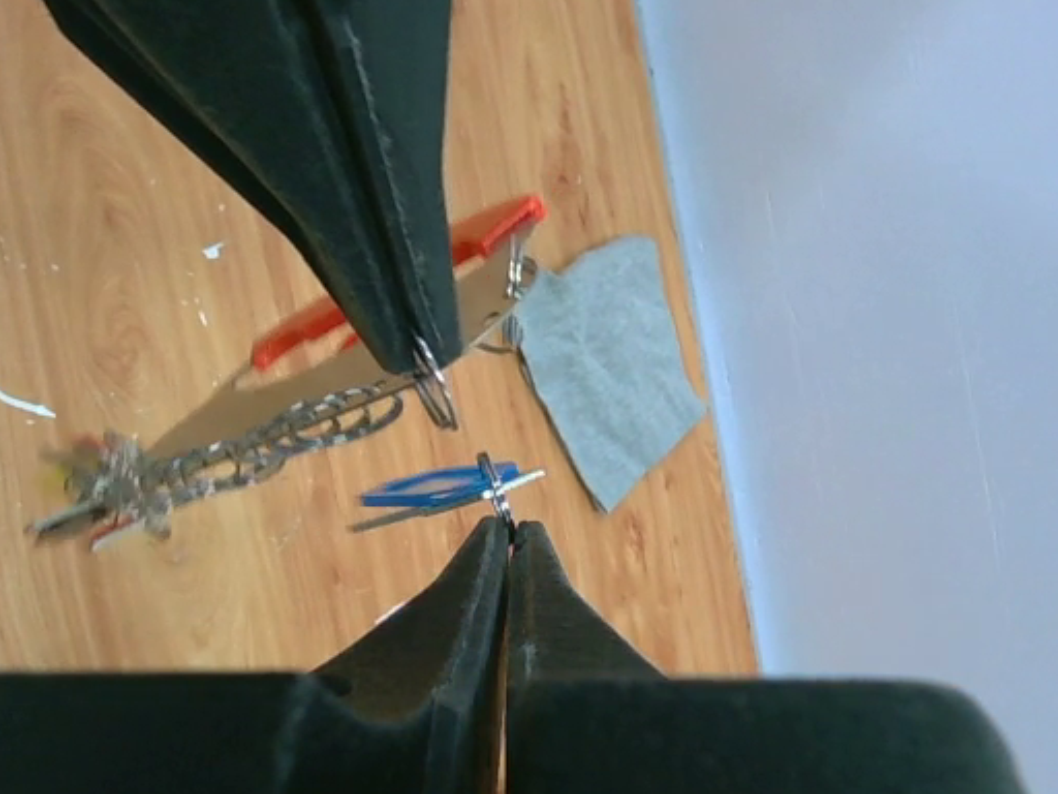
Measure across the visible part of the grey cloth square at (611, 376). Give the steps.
Physical span ≈ 19.6 cm
Opposite edges: (576, 259), (641, 477)
Span in pixels = √((641 - 576)² + (477 - 259)²) = 227 px
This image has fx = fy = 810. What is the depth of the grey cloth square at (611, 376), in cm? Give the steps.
Distance = focal length · physical span / span in pixels = 810 · 19.6 / 227 = 69.9 cm
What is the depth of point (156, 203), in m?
0.46
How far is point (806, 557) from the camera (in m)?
0.80
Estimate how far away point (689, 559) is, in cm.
76.6
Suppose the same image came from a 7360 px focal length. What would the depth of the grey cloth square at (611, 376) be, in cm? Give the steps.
Distance = focal length · physical span / span in pixels = 7360 · 19.6 / 227 = 635.5 cm
